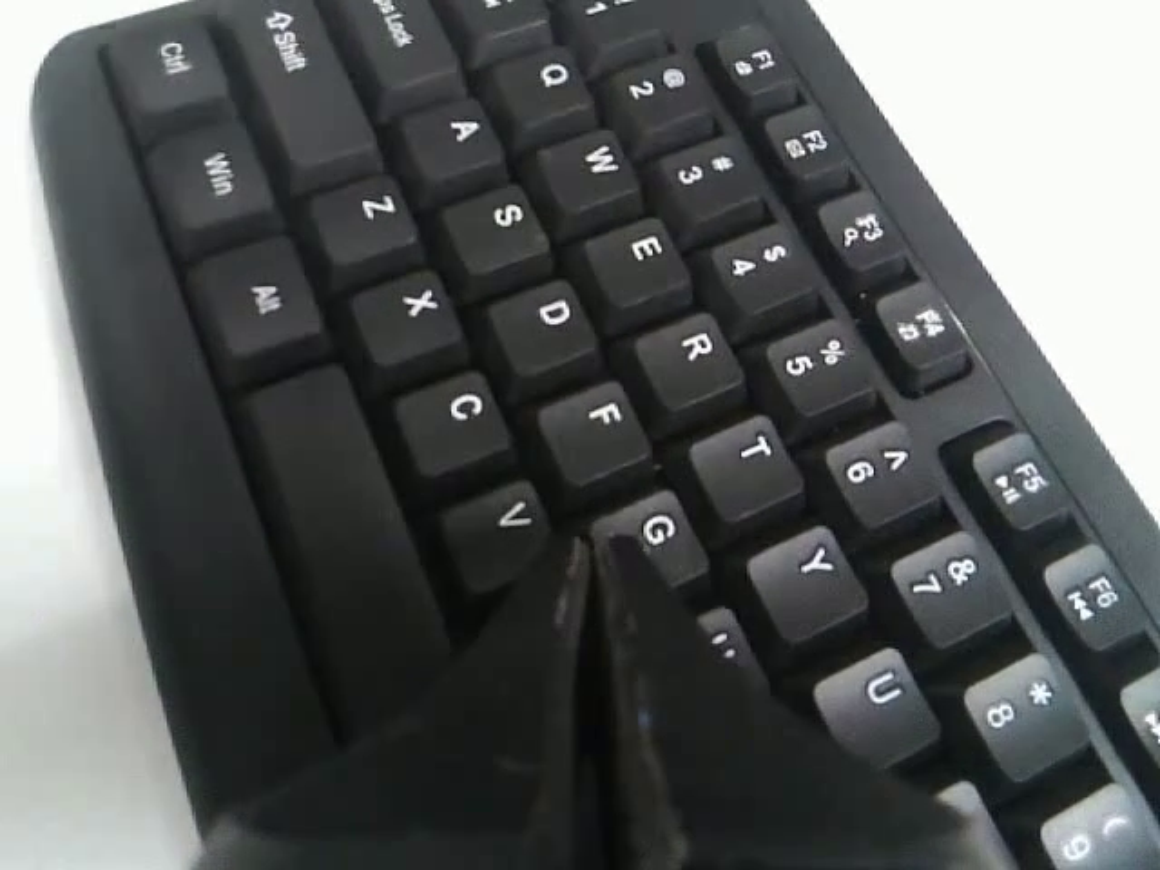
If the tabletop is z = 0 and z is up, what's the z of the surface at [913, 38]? Its height is 0.0 cm.
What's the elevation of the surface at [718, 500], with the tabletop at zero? It's 1.8 cm up.
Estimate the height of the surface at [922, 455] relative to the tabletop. It's 1.7 cm up.
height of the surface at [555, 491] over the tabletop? Its height is 1.6 cm.
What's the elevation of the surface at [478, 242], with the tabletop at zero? Its height is 1.6 cm.
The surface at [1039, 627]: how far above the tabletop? It's 1.7 cm up.
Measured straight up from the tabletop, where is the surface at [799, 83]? Its height is 1.6 cm.
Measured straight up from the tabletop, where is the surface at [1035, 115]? It's 0.0 cm up.
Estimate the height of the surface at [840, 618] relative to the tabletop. Its height is 1.8 cm.
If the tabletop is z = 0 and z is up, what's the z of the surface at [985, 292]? It's 1.6 cm up.
